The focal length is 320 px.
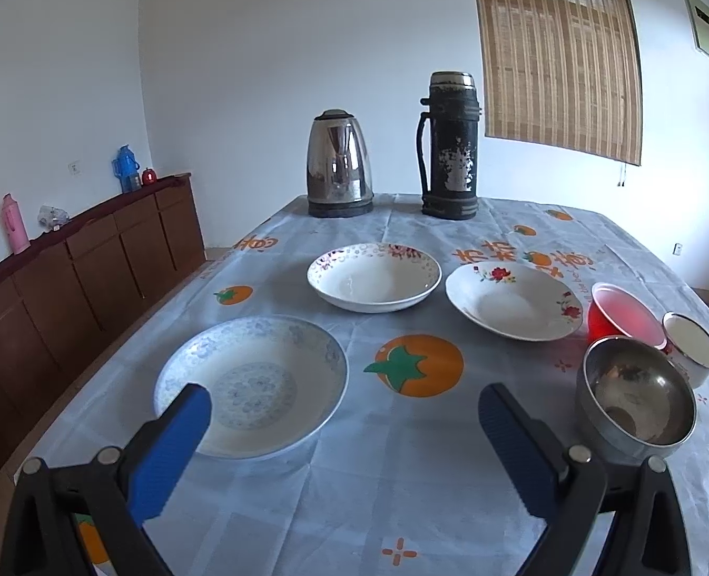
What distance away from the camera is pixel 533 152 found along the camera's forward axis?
164.0 cm

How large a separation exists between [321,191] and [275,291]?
0.358 metres

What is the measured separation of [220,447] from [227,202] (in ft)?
7.848

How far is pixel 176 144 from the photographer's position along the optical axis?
2.125 metres

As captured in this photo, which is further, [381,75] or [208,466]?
[381,75]

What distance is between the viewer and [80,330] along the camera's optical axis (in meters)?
1.371

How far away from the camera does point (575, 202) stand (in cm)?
169.6

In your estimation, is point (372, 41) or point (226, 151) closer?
point (372, 41)

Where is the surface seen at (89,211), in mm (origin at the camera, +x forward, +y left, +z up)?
(1627, 1832, 547)

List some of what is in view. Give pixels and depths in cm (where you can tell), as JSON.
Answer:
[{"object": "kettle", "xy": [338, 171], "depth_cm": 69.4}, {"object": "speckled bowl", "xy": [374, 277], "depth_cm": 46.4}, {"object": "blue-patterned plate", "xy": [252, 386], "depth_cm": 28.1}, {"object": "whole sideboard", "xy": [63, 282]}, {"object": "table", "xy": [406, 514], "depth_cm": 17.6}]

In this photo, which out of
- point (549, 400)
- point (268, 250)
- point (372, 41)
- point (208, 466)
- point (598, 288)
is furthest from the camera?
point (372, 41)

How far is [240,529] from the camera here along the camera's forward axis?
163 mm

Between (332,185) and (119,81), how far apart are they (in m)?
2.496

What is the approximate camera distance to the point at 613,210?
1.622 meters

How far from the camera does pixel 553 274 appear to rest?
451mm

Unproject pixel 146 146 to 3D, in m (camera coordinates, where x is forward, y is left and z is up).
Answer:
(2.144, 1.770, 1.228)

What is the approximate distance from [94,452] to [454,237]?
0.631 m

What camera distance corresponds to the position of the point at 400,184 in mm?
1950
